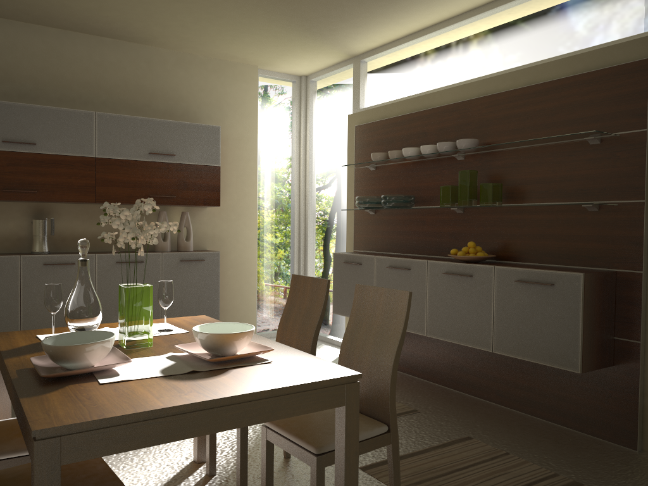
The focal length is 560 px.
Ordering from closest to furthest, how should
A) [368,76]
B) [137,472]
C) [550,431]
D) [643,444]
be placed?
[137,472]
[643,444]
[550,431]
[368,76]

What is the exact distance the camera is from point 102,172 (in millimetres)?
4878

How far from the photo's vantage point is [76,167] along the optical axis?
4761 mm

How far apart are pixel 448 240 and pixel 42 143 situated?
340 centimetres

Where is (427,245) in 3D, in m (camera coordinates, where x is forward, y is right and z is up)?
(4.65, 0.86, -0.02)

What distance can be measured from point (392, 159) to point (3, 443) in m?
3.41

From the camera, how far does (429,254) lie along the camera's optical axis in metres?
4.63

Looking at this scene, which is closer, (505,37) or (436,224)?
(505,37)

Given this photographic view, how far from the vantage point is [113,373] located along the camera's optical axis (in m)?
1.86

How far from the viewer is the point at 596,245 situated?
344cm

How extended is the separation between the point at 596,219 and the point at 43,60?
460 centimetres

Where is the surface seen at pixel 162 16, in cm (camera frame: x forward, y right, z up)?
(464, -133, 187)

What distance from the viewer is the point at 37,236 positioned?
4722 mm

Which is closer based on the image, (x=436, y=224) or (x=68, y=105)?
(x=436, y=224)

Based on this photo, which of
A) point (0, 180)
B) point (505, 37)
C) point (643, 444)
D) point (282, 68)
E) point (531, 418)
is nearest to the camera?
point (643, 444)

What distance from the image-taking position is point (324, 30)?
4912 mm

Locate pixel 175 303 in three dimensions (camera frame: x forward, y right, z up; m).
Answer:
(5.28, -1.40, -0.57)

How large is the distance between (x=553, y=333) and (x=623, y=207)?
846mm

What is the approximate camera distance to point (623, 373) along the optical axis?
10.8ft

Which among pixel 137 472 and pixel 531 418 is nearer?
pixel 137 472

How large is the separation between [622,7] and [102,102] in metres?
4.25

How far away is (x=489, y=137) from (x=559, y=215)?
0.82 m

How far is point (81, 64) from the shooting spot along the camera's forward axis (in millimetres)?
5076
